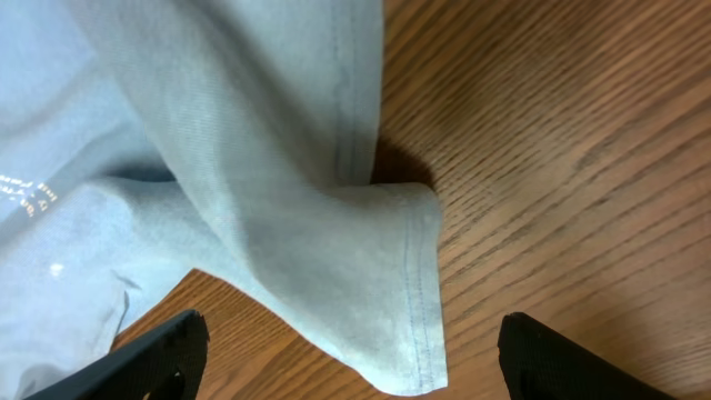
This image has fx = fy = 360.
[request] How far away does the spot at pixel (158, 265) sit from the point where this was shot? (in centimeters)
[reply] 18.2
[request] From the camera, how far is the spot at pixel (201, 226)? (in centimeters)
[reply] 15.4
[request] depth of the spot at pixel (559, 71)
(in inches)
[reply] 4.6
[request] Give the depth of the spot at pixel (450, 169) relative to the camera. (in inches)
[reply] 5.5
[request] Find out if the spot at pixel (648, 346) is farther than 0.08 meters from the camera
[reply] Yes
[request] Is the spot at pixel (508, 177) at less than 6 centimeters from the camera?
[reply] No
